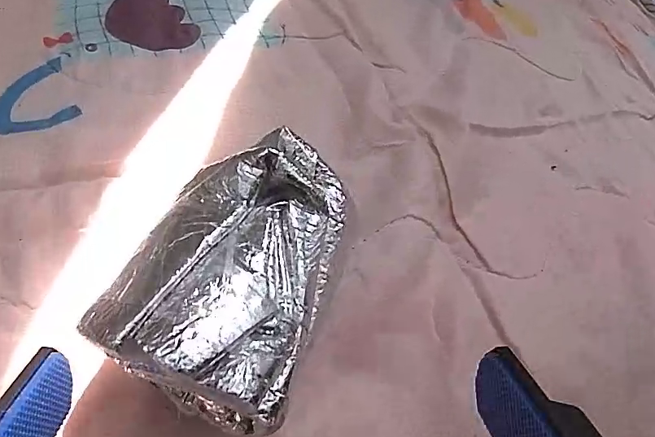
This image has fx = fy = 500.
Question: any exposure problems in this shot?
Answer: yes, a blown-out bright streak on the left

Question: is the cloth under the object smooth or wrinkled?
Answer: wrinkled

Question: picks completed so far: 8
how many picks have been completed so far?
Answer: 8 picks have been completed so far.

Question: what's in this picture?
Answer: A shiny silver foil-wrapped object lies on a pinkish printed cloth, with two blue gripper fingertips at the bottom edge.

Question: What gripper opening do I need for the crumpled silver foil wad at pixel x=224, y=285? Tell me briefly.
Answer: Maybe 4.6 centimetres.

